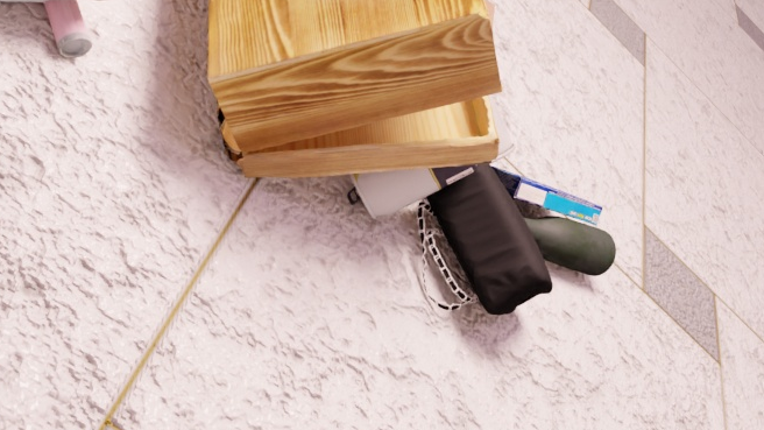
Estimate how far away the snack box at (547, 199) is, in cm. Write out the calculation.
Endpoints: (493, 169), (601, 211)
Actual span ≈ 13.2 cm
Span in the image = √((601 − 493)² + (211 − 169)²) = 116 px
Focal length ≈ 1070 px
Depth = focal length × actual span / span in the image = 1070 × 13.2 / 116 = 121.8 cm
